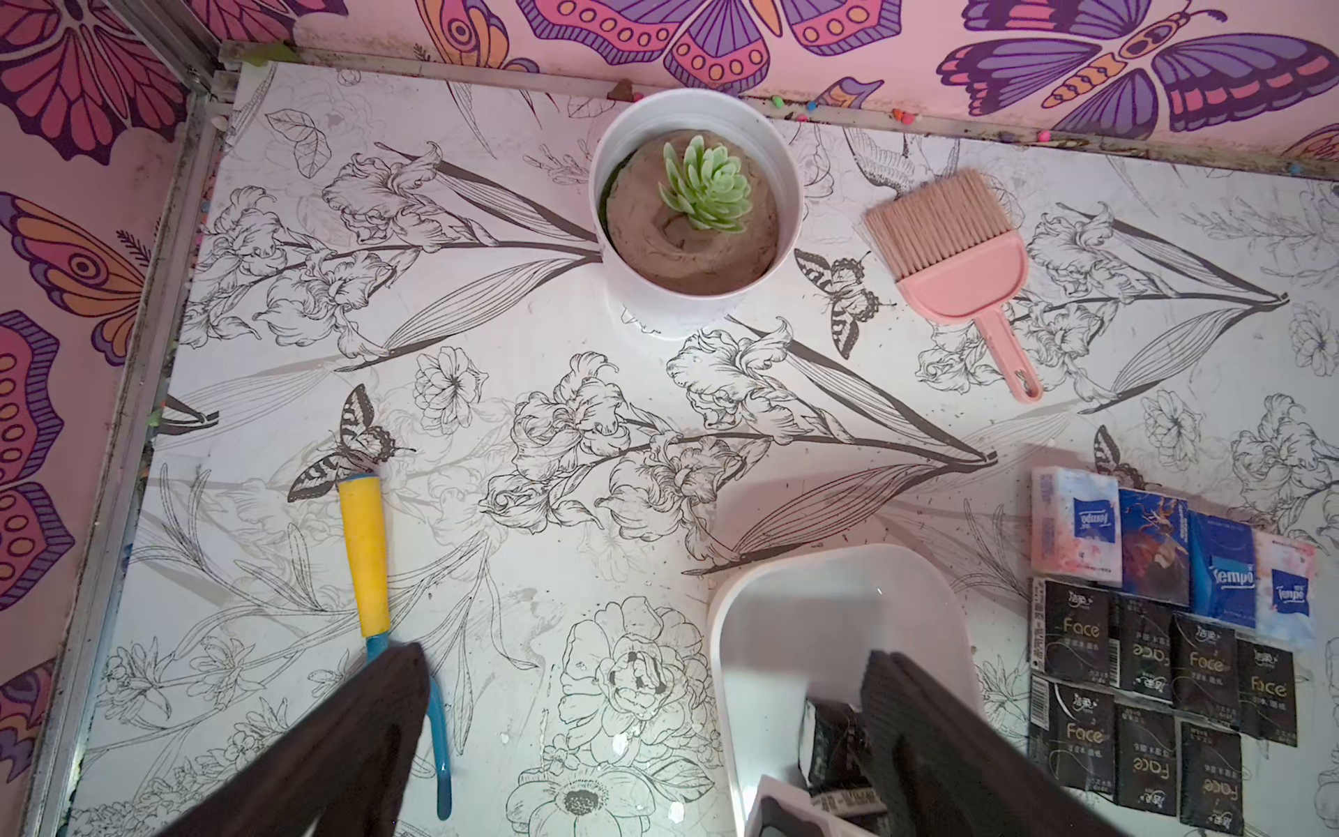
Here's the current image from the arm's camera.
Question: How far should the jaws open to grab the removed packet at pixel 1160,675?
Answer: ~4 cm.

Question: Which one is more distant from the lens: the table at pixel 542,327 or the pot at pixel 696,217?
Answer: The table.

